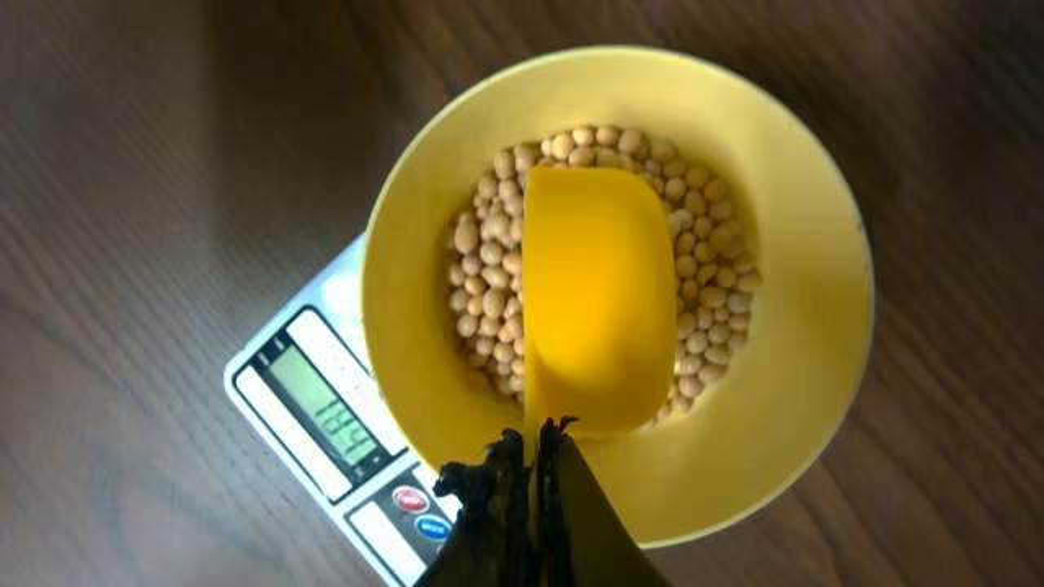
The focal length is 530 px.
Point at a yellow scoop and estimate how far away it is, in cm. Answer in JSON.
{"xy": [599, 258], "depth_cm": 12.0}
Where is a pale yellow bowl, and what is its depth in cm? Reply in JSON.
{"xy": [690, 473], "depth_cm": 14.4}
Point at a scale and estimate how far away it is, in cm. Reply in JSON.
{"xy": [302, 390], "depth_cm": 20.9}
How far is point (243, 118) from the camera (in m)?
0.213
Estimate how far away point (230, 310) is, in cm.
22.6
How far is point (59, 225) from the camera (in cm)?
23.1
